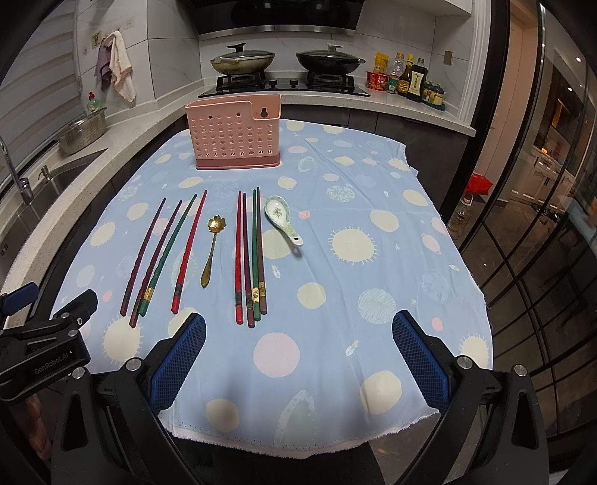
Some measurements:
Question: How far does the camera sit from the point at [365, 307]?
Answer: Approximately 25.5 cm.

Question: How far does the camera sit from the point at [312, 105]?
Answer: Approximately 77.6 cm.

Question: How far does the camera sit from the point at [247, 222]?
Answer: Approximately 34.1 cm.

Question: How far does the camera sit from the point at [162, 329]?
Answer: Approximately 22.1 cm.

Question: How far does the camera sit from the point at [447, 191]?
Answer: Approximately 107.6 cm.

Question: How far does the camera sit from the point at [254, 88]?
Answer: Approximately 83.9 cm.

